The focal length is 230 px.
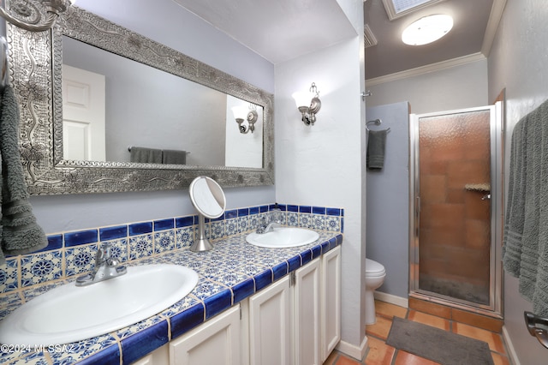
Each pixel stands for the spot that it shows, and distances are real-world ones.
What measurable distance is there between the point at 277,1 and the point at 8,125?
1325 millimetres

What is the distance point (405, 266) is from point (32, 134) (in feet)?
8.90

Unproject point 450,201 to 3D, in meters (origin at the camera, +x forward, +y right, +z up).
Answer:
(2.26, 1.72, -0.19)

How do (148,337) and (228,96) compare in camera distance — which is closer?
(148,337)

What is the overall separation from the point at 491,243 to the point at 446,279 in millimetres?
517

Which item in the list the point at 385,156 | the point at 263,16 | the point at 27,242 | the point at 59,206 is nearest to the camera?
the point at 27,242

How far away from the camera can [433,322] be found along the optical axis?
1.98m

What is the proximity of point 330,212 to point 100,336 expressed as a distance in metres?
1.43

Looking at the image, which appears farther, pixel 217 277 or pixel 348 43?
pixel 348 43

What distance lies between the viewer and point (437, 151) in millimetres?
2307

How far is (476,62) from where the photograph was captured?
8.40 ft

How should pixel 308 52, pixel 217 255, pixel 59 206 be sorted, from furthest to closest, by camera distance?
1. pixel 308 52
2. pixel 217 255
3. pixel 59 206

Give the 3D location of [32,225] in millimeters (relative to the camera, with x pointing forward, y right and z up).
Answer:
(581, -604, -108)

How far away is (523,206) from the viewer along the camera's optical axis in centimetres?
87

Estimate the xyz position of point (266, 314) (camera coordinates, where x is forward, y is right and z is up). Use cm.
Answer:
(100, -3, -57)

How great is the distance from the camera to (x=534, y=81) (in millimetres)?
1115

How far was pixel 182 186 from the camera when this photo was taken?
1.29 m

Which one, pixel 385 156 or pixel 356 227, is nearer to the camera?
pixel 356 227

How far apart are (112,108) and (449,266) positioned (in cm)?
295

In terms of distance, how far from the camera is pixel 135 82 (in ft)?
3.67

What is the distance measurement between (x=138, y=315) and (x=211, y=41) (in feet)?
4.94

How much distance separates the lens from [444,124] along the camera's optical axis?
89.5 inches

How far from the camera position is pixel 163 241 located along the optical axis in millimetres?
1200
